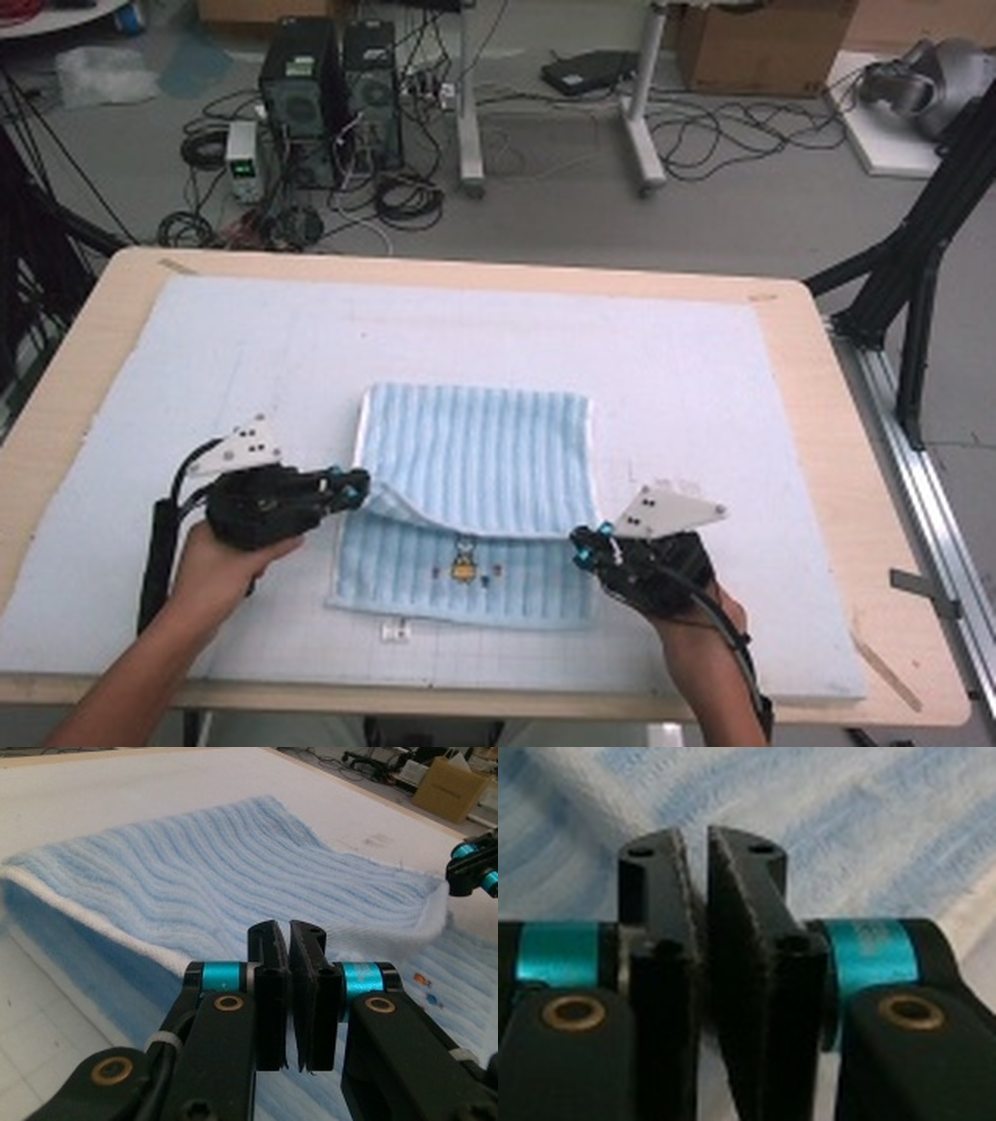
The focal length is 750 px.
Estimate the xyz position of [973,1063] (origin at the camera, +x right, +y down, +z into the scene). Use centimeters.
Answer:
(1.8, 1.0, 6.6)

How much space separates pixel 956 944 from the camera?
0.158 meters

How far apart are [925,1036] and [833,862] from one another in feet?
0.301

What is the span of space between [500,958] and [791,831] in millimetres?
93

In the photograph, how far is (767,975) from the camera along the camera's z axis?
0.078 meters

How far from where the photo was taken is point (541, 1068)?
0.197ft

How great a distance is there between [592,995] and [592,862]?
8.7cm

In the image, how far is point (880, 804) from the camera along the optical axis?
170 mm

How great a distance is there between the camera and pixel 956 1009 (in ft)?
0.241

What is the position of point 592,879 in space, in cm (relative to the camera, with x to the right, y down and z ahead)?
(-3.2, -1.1, 15.0)

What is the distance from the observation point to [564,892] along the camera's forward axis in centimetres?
14.7

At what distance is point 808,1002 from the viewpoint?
7.9 cm

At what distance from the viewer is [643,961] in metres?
0.077

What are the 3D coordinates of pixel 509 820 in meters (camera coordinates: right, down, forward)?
(-0.051, -0.024, 0.154)

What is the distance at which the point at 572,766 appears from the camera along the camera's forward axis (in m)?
0.151

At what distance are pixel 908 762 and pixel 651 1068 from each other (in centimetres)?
12.0

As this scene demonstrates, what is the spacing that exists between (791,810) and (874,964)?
0.087m
